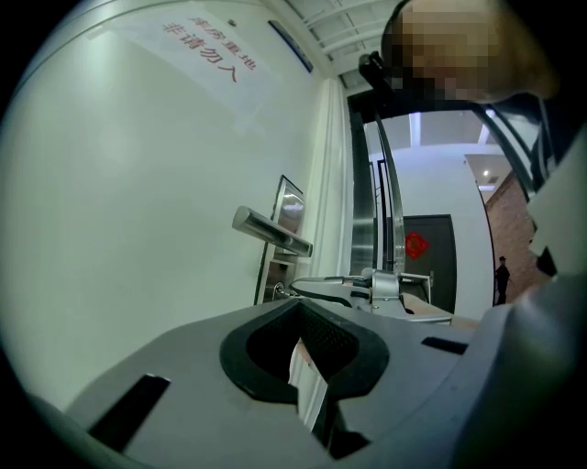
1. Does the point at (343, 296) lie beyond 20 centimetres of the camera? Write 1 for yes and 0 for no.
0
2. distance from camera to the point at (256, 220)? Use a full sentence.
The point at (256, 220) lies at roughly 11.7 centimetres from the camera.
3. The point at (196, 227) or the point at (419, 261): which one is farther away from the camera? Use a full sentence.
From the camera's viewpoint, the farther of the point at (196, 227) and the point at (419, 261) is the point at (419, 261).
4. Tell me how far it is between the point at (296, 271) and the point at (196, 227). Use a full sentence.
Going straight from the point at (296, 271) to the point at (196, 227) covers 18.2 centimetres.
